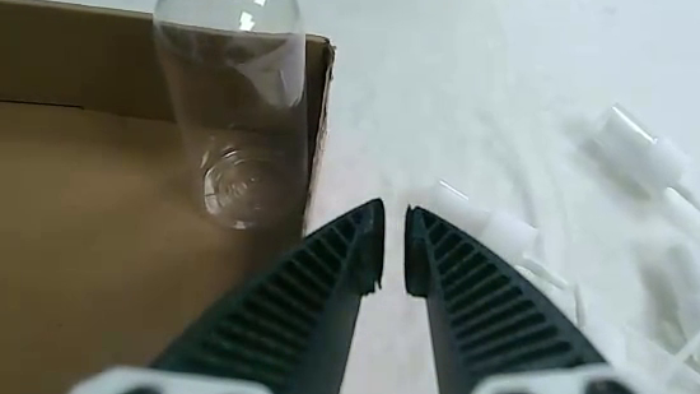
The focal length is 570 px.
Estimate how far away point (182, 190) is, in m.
0.218
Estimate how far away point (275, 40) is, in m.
0.156
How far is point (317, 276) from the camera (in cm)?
10.7
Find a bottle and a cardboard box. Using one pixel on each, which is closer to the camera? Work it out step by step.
Bottle: at (227, 28), depth ≈ 14.9 cm
Cardboard box: at (111, 260), depth ≈ 19.5 cm
Depths: 14.9 < 19.5
Answer: bottle
